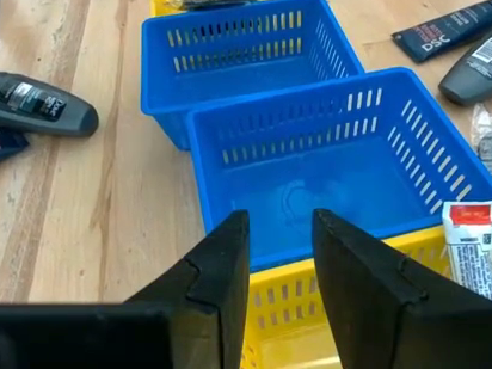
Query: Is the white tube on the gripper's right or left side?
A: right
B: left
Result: A
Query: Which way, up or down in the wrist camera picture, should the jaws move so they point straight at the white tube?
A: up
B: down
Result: B
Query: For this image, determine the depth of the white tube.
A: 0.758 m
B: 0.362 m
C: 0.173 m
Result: C
